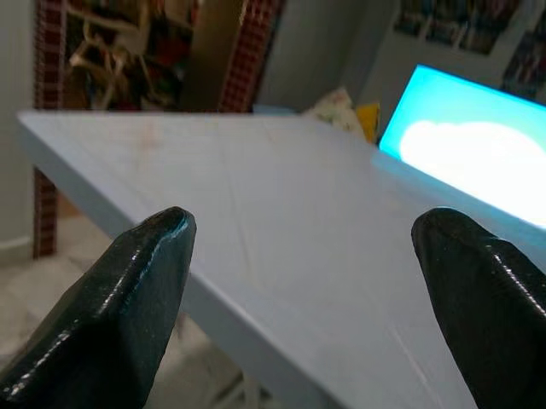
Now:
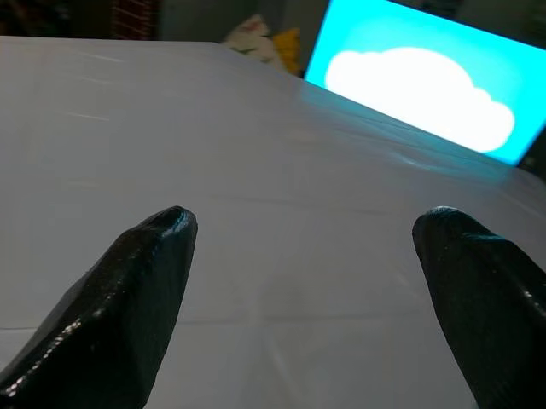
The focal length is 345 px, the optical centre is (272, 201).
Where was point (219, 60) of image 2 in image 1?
[317, 135]
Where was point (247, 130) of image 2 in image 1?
[349, 199]
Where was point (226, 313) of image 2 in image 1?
[358, 311]
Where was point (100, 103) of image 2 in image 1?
[255, 173]
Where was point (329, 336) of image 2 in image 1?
[416, 335]
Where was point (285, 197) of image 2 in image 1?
[382, 252]
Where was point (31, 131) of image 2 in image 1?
[229, 192]
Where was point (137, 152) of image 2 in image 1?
[288, 211]
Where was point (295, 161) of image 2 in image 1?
[386, 227]
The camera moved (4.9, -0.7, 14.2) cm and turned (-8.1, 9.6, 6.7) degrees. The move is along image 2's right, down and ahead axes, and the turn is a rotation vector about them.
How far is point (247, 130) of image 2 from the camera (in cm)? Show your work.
Match in image 1: (349, 199)
Lens distortion: small
With the camera's turn undone = (349, 199) rotated by (8.1, -9.6, -6.7) degrees = (287, 145)
Shift in x = 287 - 247 = 40 px
Pixels from centre = 287 - 272 = 15 px
Depth = (focal length * move right - pixels from centre * move ahead) / shift = (345 * 4.9 - 15 * 14.2) / 40 = (1690.5 - 213) / 40 = 1477.5 / 40 = 36.9 cm
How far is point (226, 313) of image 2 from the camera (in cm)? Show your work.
Match in image 1: (358, 311)
Lens distortion: small
With the camera's turn undone = (358, 311) rotated by (8.1, -9.6, -6.7) degrees = (305, 250)
Shift in x = 305 - 226 = 79 px
Pixels from centre = 305 - 272 = 33 px
Depth = (focal length * move right - pixels from centre * move ahead) / shift = (345 * 4.9 - 33 * 14.2) / 79 = (1690.5 - 468.6) / 79 = 1221.9 / 79 = 15.5 cm
